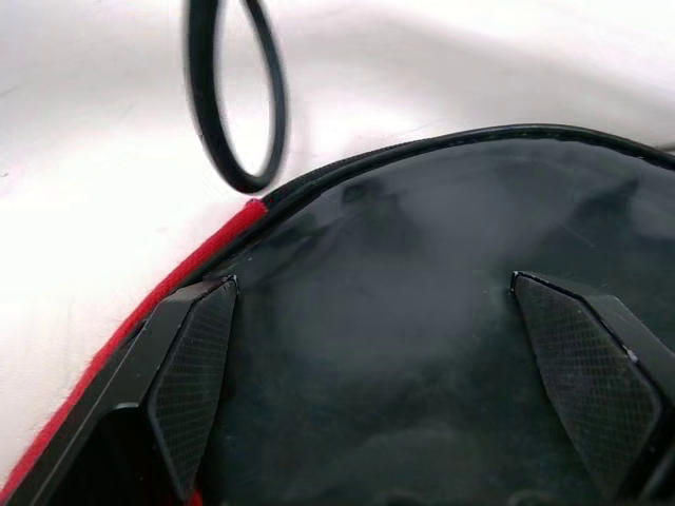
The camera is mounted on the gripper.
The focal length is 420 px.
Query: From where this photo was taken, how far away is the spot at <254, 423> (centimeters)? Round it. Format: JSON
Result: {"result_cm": 8}
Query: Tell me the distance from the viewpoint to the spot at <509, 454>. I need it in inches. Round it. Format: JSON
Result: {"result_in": 3}
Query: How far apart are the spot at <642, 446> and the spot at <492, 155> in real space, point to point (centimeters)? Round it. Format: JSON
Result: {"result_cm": 9}
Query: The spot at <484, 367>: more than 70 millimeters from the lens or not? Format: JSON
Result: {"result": true}
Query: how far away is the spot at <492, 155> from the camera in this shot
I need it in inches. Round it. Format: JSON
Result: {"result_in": 5}
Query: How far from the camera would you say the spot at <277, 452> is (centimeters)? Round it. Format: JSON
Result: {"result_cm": 8}
